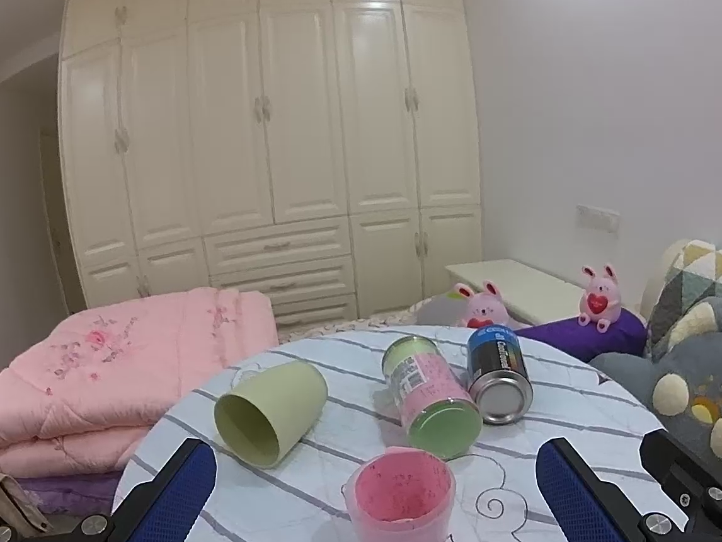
Depth check: which is nearer the camera, the pink cup located at x=401, y=499 or the dark can located at x=499, y=386?
the pink cup
